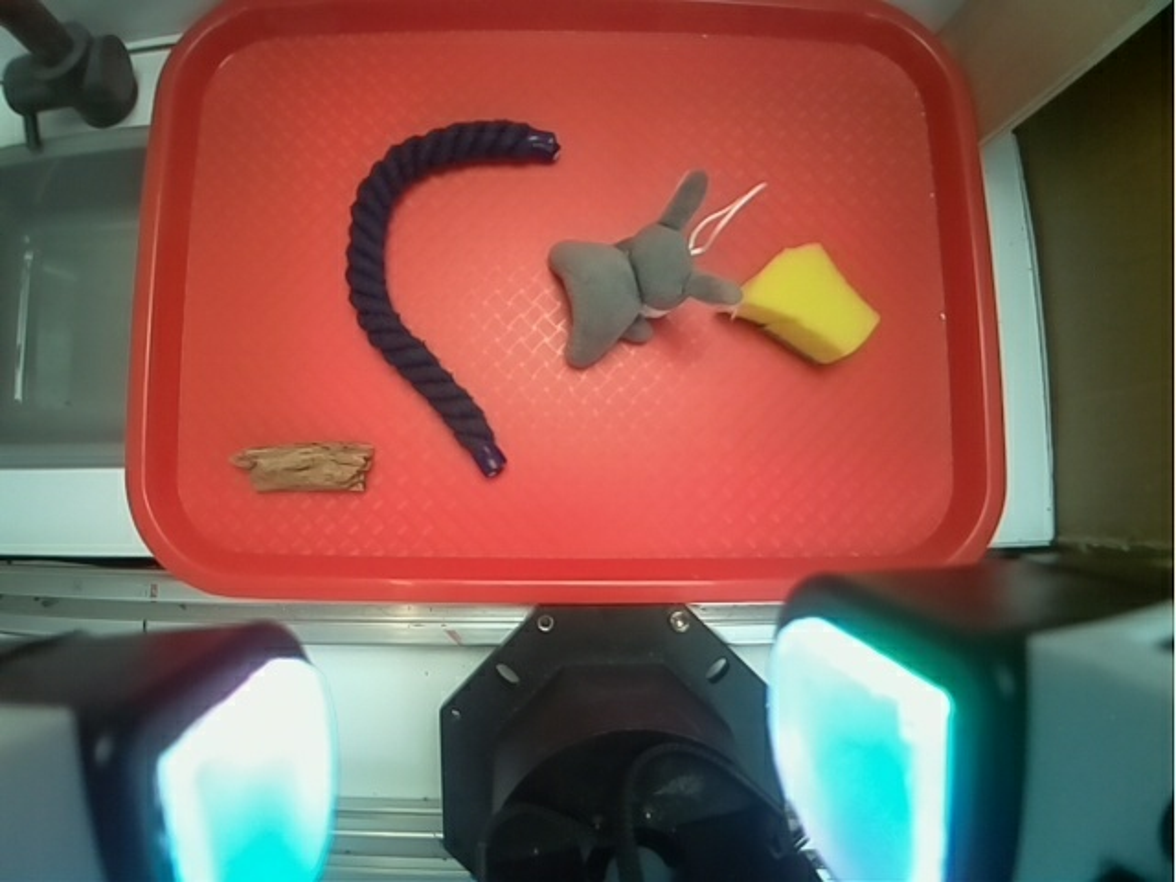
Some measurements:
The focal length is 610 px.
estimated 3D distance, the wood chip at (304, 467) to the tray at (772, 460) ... 8 inches
